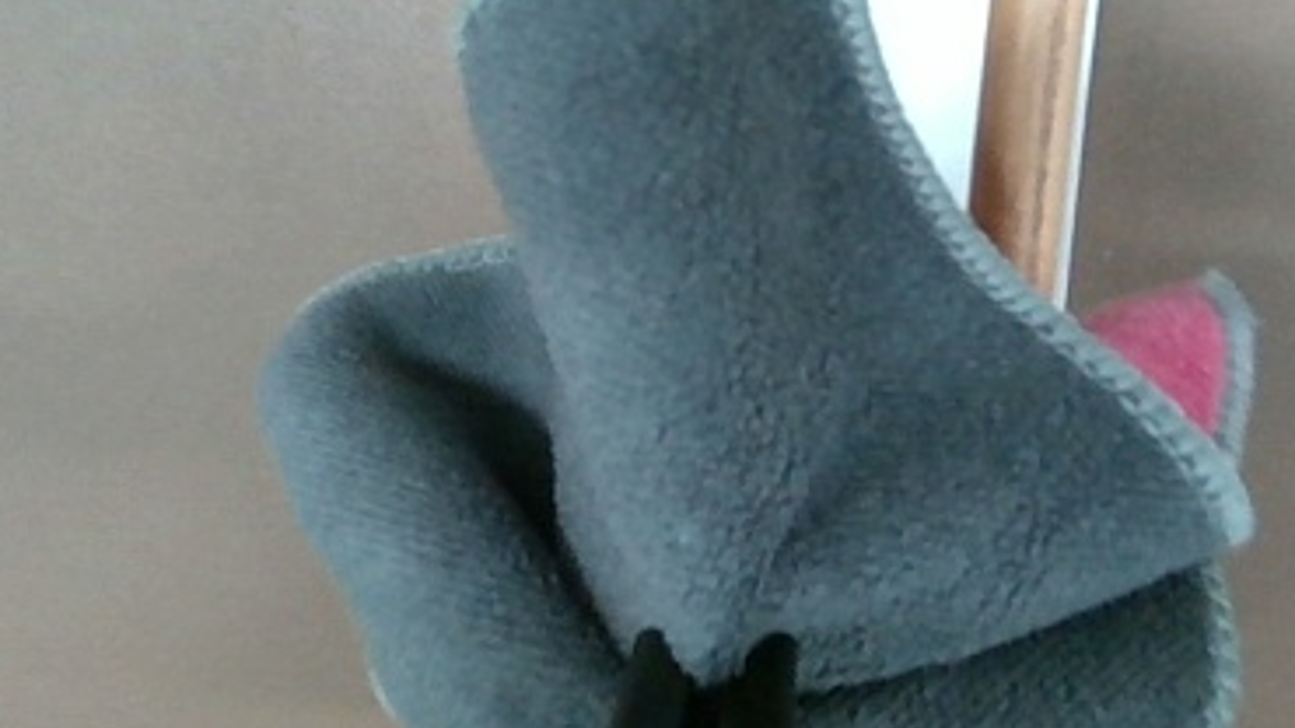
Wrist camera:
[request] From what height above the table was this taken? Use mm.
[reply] 307 mm
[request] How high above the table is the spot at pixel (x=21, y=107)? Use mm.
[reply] 0 mm
